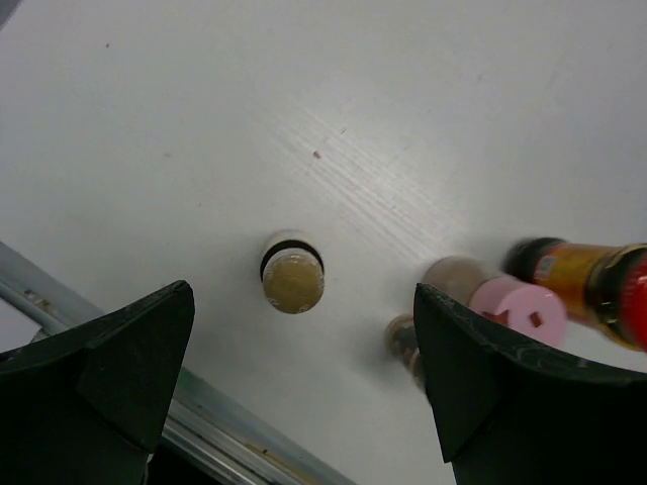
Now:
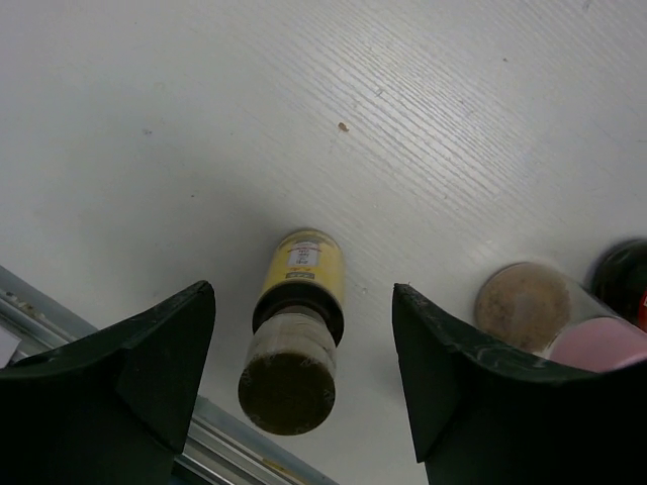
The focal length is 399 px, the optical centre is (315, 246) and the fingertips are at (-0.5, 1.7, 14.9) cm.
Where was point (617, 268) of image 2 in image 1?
[518, 255]
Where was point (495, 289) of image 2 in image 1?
[434, 276]
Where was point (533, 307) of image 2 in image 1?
[461, 289]
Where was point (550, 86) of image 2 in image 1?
[460, 129]
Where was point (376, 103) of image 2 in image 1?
[340, 138]
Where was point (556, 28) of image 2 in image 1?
[461, 92]
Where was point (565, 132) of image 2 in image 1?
[474, 162]
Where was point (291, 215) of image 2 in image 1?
[277, 219]
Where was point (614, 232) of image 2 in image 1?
[516, 233]
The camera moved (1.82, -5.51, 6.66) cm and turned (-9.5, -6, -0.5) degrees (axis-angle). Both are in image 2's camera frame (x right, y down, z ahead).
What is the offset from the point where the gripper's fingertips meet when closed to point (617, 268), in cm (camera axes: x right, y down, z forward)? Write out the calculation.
In image 1: (518, 255)
Lens distortion: small
Corrected for the turn = (518, 255) rotated by (9.5, 6, 0.5) degrees = (576, 189)
Shift in y = 189 − 268 = -79 px
Pixels from centre = 189 − 246 = -57 px
Depth = (focal length × move down − pixels from centre × move ahead) ÷ shift = (399 × (-5.51) − (-57) × 6.66) ÷ (-79) = (-2198.49 − (-379.62)) ÷ (-79) = -1818.87 ÷ (-79) = 23.0 cm
Right of the camera ≈ 17.7 cm
Down from the camera ≈ 1.3 cm
Offset = (right, down, depth) − fingertips = (17.7, 1.3, 23.0) − (-0.5, 1.7, 14.9) = (18.2, -0.4, 8.1) cm
Between the fingers? no
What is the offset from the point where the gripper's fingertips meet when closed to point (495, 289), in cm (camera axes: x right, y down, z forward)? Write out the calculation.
In image 1: (434, 276)
Lens distortion: small
Corrected for the turn = (434, 276) rotated by (9.5, 6, 0.5) degrees = (481, 211)
Shift in y = 211 − 289 = -78 px
Pixels from centre = 211 − 246 = -35 px
Depth = (focal length × move down − pixels from centre × move ahead) ÷ shift = (399 × (-5.51) − (-35) × 6.66) ÷ (-78) = (-2198.49 − (-233.1)) ÷ (-78) = -1965.39 ÷ (-78) = 25.2 cm
Right of the camera = (x − centre x) × depth ÷ focal length = (495 − 315) × 25.2 ÷ 399 = 11.4 cm
Down from the camera = (y − centre y) × depth ÷ focal length = (289 − 246) × 25.2 ÷ 399 = 2.7 cm
Offset = (right, down, depth) − fingertips = (11.4, 2.7, 25.2) − (-0.5, 1.7, 14.9) = (11.9, 1.0, 10.3) cm
Between the fingers? no
